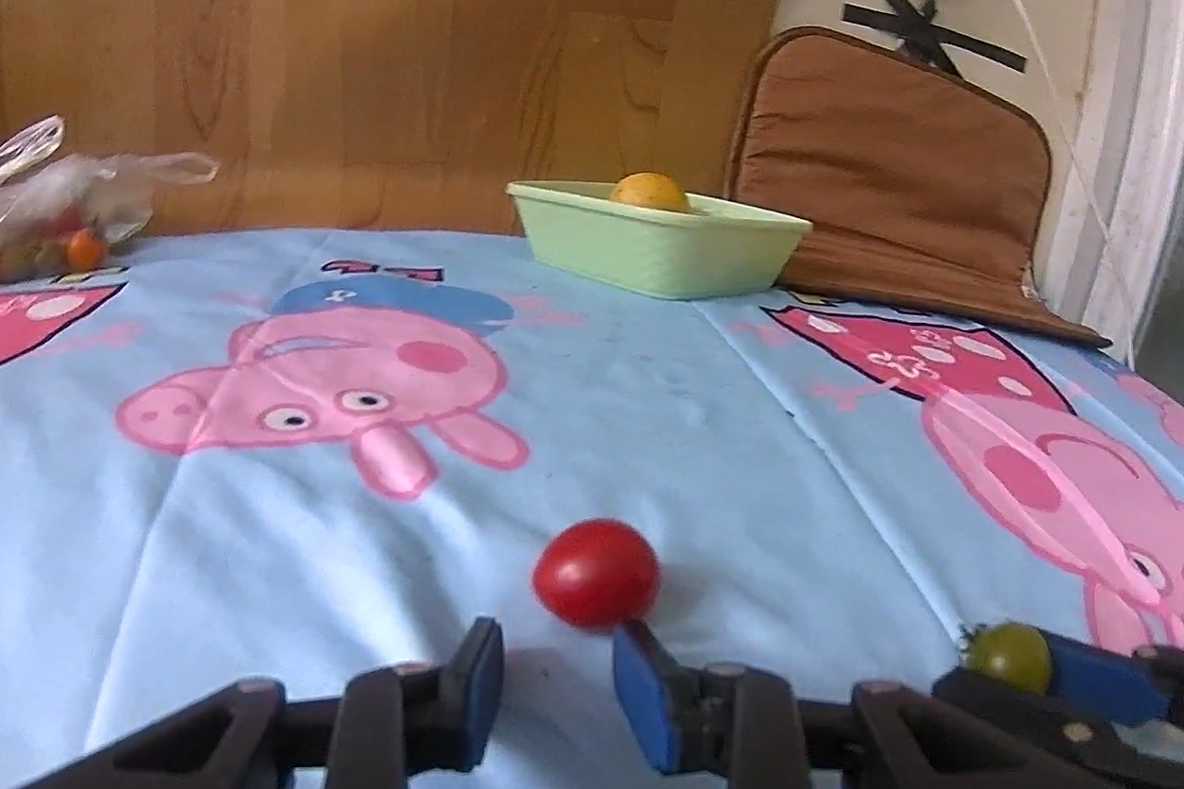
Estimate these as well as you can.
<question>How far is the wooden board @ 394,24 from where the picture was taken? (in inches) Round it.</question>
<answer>Roughly 19 in.</answer>
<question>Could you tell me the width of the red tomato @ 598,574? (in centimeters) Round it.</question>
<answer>roughly 3 cm</answer>
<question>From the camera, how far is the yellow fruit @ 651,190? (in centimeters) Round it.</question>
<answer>Looks like 49 cm.</answer>
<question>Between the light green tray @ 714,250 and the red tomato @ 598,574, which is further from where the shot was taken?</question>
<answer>The light green tray is more distant.</answer>
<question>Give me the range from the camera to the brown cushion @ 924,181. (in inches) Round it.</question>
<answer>I'd say 23 in.</answer>
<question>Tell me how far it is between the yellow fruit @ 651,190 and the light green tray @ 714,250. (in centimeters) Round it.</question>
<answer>I'd say 12 cm.</answer>
